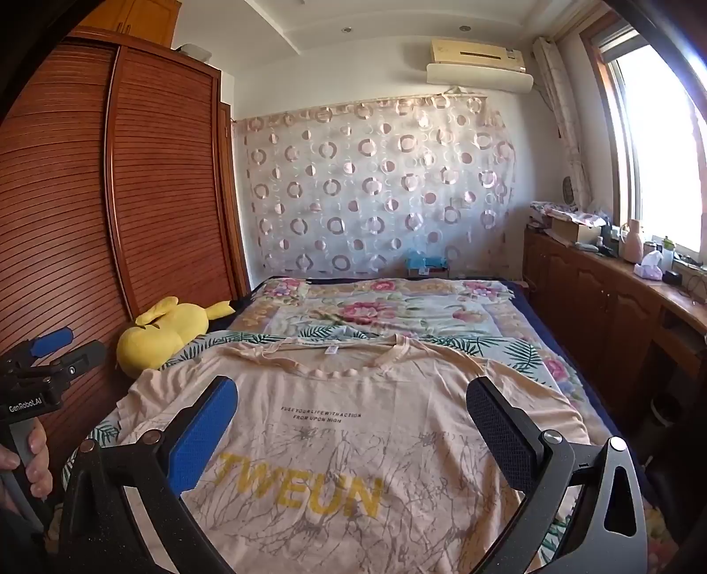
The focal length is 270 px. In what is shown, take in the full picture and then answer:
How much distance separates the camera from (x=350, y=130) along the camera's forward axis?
1.838 metres

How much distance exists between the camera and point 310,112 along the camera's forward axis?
1820 mm

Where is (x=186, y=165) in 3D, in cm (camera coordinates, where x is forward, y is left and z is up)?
(98.3, 76.6, 63.2)

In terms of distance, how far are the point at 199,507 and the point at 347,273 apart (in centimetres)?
213.9

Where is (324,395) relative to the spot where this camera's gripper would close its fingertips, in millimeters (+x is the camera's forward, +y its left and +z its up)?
(221, 37, -89)

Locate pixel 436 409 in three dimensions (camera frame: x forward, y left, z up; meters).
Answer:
(0.302, -0.103, -0.132)

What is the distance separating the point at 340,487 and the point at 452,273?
206.3 cm

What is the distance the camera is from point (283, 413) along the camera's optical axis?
0.320 m

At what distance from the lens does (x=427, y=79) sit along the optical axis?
1.511 metres

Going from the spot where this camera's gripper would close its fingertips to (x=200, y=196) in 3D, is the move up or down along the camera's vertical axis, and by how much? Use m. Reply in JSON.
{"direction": "up", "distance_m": 0.552}

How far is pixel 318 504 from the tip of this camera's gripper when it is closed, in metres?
0.168

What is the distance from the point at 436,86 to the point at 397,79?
31.5 centimetres

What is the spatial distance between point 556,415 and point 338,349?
35.2cm

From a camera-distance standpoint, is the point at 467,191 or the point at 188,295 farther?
the point at 467,191

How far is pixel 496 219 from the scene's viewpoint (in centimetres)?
185.4

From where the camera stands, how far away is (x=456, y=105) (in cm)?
159.8

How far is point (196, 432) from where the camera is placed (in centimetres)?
7.0

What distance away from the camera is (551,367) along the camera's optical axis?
693 mm

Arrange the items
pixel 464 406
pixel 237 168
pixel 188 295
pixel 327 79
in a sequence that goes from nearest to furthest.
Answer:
pixel 464 406 → pixel 188 295 → pixel 327 79 → pixel 237 168

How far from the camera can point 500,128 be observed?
1.587 m

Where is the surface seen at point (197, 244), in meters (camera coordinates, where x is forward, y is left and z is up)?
(1.134, 0.736, 0.270)

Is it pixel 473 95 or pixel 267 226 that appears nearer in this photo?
pixel 473 95

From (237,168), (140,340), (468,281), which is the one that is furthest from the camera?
(237,168)

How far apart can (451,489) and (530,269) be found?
2127 millimetres

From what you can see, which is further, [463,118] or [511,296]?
[463,118]

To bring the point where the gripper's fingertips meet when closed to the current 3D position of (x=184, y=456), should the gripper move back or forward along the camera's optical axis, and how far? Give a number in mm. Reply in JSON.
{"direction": "back", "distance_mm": 69}

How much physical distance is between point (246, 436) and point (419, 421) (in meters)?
0.206
